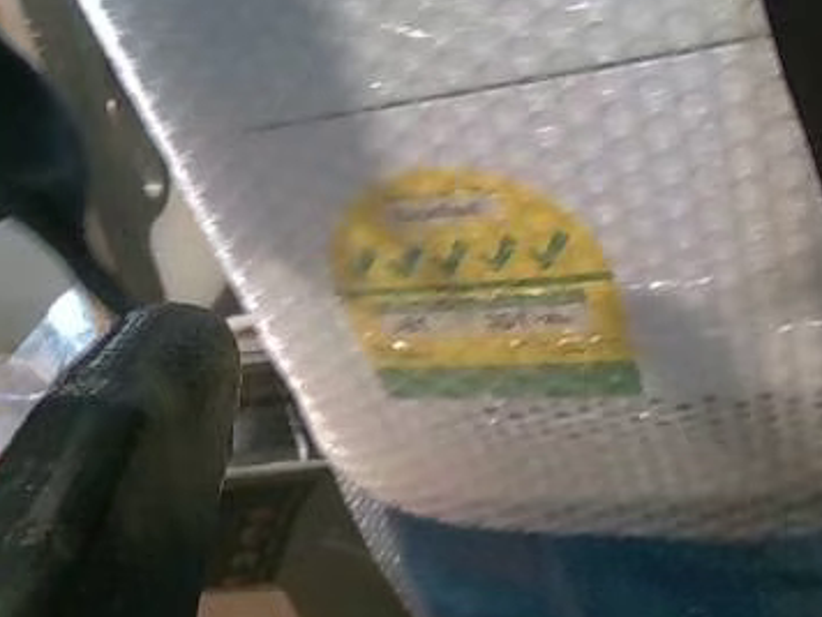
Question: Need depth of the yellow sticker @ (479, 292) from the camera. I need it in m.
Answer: Around 0.259 meters.

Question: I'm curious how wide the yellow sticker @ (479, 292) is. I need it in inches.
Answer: Around 3.2 inches.

